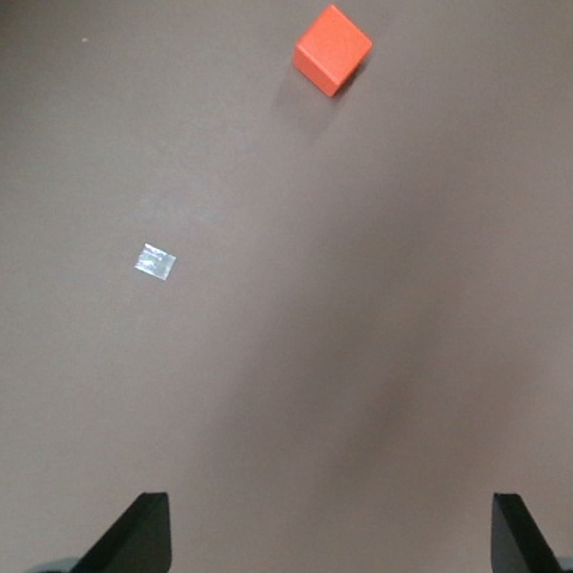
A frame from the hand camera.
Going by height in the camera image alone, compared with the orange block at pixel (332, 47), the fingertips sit lower.
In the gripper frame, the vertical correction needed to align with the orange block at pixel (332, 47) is 0.249 metres up.
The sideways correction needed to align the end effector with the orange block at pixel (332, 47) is 0.020 metres left.
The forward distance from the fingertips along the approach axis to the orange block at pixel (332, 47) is 0.322 metres.
